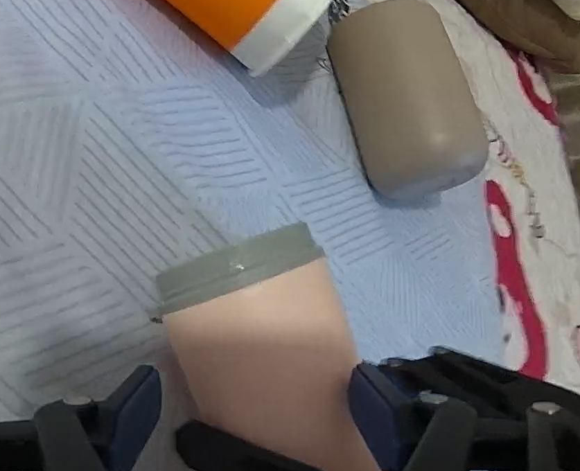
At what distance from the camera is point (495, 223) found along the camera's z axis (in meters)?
0.490

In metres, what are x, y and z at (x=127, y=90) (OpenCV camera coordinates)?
(-0.069, -0.063, 0.207)

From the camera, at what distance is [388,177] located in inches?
11.11

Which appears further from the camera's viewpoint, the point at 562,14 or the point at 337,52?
the point at 562,14

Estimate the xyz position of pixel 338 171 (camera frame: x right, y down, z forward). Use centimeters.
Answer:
(2.7, -3.6, 28.6)

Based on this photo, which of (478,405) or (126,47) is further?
(126,47)

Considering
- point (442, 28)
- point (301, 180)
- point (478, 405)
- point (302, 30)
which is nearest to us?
point (478, 405)

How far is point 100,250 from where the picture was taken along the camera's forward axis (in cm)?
18.1

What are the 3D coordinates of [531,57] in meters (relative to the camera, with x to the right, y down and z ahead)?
(0.389, -0.287, 0.731)

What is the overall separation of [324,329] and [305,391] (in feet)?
0.065

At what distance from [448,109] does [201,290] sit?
0.185m

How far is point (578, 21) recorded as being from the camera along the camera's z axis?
1.973ft

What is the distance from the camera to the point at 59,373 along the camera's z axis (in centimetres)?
15.7

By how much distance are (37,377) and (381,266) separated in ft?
0.640

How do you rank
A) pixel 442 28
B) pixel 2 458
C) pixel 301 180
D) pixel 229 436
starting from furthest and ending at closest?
pixel 442 28
pixel 301 180
pixel 229 436
pixel 2 458

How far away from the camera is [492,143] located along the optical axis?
0.540m

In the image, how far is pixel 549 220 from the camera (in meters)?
0.611

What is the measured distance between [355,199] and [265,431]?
0.167 meters

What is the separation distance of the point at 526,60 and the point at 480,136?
55.1cm

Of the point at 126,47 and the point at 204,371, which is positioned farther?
the point at 126,47

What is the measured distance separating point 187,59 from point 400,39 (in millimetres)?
119

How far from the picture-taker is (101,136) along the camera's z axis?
0.194 metres

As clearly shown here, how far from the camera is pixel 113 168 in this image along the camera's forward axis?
19.4 cm
